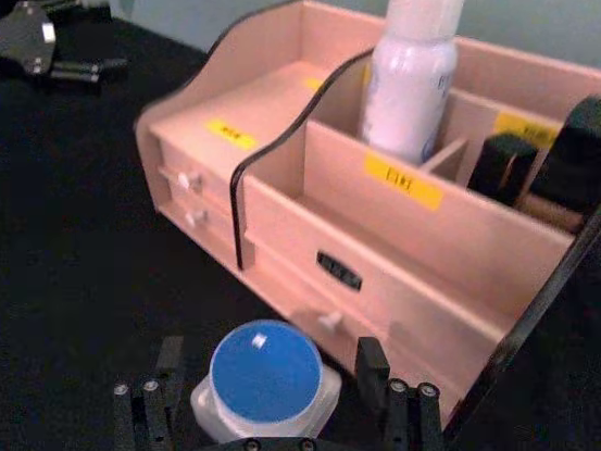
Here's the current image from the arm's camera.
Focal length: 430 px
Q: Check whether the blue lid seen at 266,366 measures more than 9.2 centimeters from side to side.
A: no
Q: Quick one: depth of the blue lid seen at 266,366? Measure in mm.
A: I'd estimate 205 millimeters.
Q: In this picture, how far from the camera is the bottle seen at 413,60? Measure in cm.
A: That's 21.9 centimeters.
